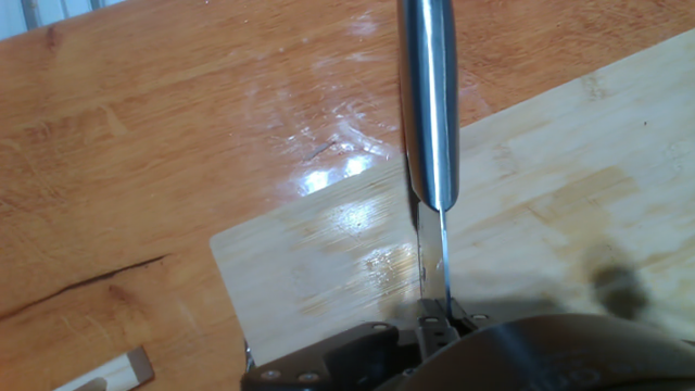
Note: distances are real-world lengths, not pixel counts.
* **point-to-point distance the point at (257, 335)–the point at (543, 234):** 17 cm.
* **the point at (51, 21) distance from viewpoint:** 32 cm.
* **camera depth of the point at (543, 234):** 28 cm.
